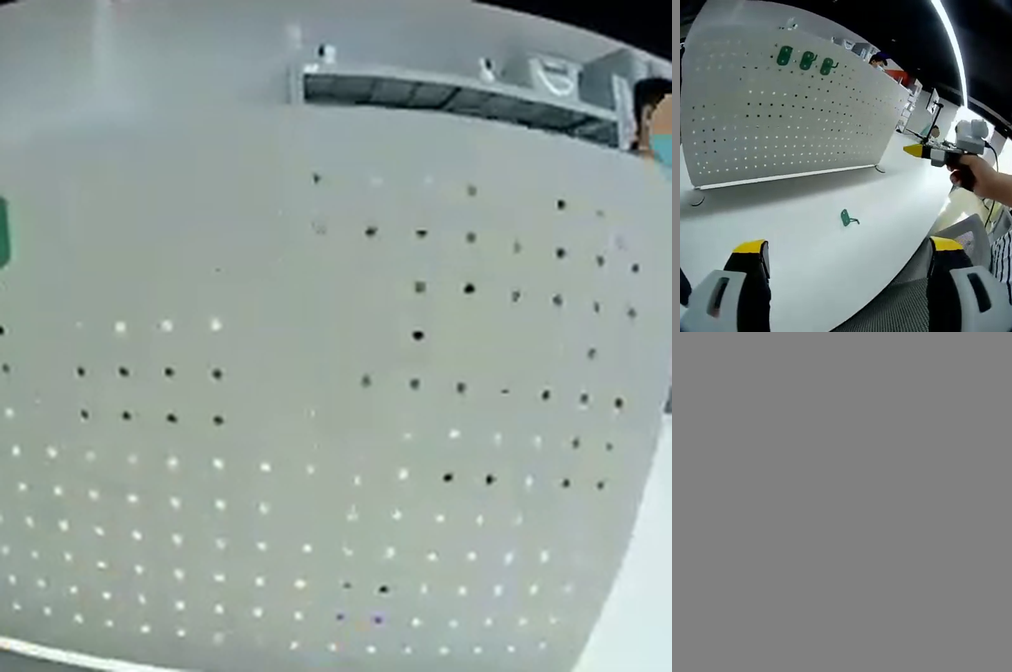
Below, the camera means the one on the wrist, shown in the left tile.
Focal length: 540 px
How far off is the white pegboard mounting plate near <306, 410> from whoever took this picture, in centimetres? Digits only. 27.9
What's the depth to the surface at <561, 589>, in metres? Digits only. 0.308
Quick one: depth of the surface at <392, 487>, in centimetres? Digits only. 29.0
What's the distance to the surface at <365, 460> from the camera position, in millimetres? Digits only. 286
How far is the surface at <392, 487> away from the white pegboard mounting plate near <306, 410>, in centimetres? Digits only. 6.6
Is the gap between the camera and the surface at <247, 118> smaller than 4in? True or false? false
